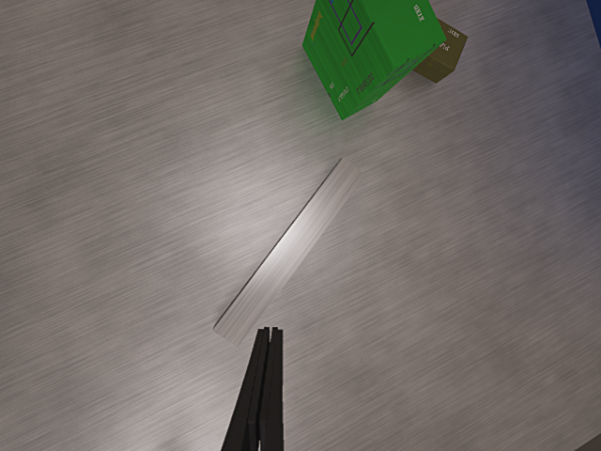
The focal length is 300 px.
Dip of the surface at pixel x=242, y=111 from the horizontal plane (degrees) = 0
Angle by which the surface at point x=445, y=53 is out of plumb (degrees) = 90
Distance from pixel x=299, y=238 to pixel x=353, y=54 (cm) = 13
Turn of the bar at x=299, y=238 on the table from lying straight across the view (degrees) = 53
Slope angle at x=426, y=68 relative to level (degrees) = 90
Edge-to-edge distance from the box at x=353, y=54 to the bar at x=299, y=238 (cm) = 3
